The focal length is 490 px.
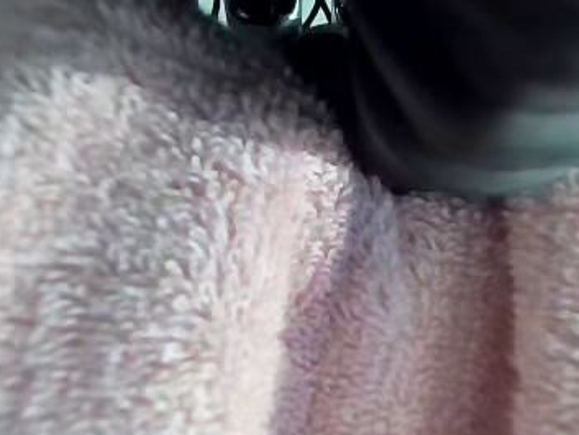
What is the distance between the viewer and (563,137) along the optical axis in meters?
0.085

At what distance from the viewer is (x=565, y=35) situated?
0.066 meters

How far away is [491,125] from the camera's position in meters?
0.086

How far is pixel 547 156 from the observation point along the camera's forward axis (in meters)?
0.089

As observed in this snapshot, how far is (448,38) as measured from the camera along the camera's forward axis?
74 millimetres

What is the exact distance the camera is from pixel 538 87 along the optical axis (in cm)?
7.6

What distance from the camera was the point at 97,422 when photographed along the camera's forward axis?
0.096 m
